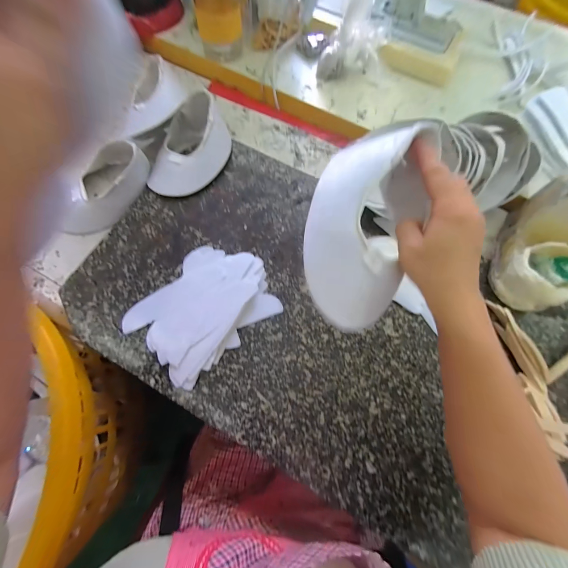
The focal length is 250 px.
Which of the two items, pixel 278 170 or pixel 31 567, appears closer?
pixel 31 567

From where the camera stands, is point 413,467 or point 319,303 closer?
point 319,303

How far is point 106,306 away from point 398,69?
2.151 feet

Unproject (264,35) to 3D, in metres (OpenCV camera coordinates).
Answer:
(-0.040, -0.496, 0.502)

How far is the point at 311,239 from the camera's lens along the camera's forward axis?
0.19 meters

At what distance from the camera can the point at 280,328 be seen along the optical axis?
1.104 feet

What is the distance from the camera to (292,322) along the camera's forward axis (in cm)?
33.9

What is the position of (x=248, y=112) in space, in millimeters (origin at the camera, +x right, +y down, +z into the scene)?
(-69, -333, 489)

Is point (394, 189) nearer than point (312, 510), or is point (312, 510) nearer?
point (394, 189)

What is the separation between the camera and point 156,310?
33.7cm

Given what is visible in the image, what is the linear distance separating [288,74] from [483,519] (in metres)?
0.69

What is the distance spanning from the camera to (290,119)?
0.50m

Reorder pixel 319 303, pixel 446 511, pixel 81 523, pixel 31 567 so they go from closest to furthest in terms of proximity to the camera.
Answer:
pixel 319 303
pixel 31 567
pixel 446 511
pixel 81 523

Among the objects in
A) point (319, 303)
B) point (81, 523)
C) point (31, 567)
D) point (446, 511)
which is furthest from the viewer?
point (81, 523)

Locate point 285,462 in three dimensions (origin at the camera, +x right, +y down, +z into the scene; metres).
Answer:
(0.001, 0.205, 0.289)

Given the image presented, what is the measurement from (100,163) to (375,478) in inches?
23.44

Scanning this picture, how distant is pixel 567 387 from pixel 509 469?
228 mm

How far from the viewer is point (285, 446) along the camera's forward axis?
0.29 meters

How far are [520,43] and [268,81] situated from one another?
536 mm

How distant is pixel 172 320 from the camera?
1.079 feet

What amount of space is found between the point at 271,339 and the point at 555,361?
1.228 ft

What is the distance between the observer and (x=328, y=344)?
0.33 m

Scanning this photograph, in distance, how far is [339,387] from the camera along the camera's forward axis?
315mm
